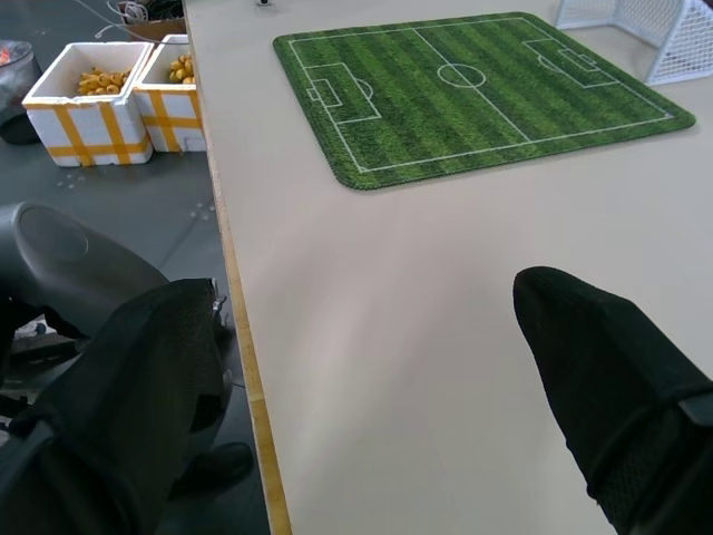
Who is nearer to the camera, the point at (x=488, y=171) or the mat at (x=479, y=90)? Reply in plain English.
The point at (x=488, y=171) sits closer.
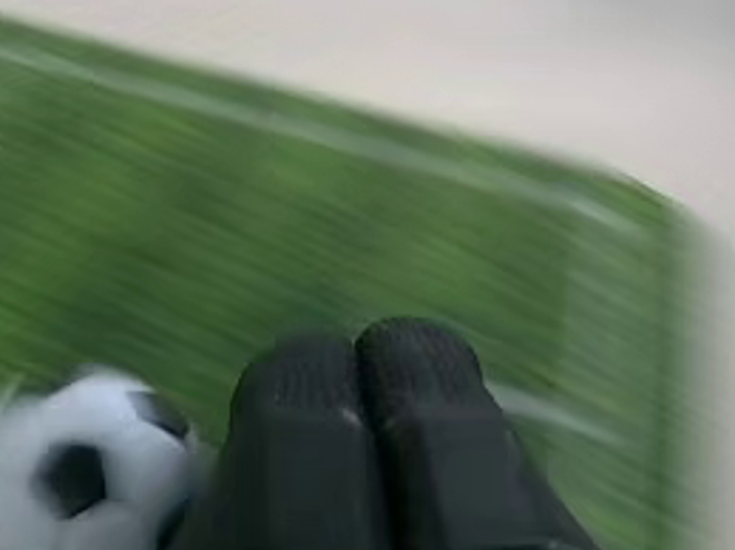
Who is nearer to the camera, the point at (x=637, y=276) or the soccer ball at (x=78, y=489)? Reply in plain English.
The soccer ball at (x=78, y=489) sits closer.
